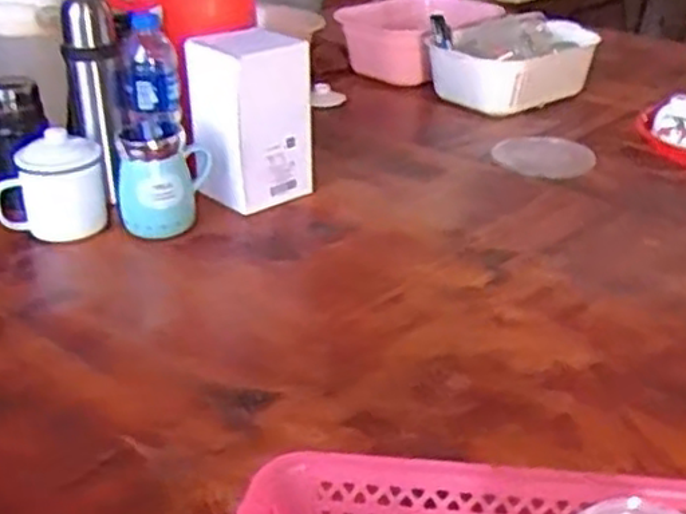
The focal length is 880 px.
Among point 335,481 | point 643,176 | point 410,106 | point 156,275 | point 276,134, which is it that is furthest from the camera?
point 410,106

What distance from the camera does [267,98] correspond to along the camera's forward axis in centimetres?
106.5

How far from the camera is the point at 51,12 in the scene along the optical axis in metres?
1.143

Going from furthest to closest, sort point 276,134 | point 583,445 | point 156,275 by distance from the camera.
point 276,134 → point 156,275 → point 583,445

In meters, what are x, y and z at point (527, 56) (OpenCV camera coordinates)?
(0.305, -0.332, 1.442)

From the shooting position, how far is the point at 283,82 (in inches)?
41.69

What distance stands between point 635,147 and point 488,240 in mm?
443

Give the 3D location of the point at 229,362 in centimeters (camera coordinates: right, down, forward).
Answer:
(-10.4, 9.6, 80.9)

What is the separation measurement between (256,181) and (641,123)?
2.166 feet

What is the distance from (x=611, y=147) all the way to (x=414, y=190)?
37.2 centimetres

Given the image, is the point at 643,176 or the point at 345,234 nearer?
the point at 345,234

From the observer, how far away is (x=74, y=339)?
84.9cm

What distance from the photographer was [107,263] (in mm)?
992

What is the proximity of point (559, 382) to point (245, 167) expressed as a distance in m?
0.503

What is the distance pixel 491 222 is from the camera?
3.478 feet

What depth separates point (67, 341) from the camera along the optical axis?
2.773 ft

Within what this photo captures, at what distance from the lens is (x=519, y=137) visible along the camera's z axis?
4.483 ft

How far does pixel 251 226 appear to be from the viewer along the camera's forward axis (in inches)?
42.32

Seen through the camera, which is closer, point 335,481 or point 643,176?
point 335,481

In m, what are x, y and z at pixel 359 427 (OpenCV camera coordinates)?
(0.014, 0.138, 0.713)

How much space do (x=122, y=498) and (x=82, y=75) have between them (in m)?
0.587

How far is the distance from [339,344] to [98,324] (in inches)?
9.69
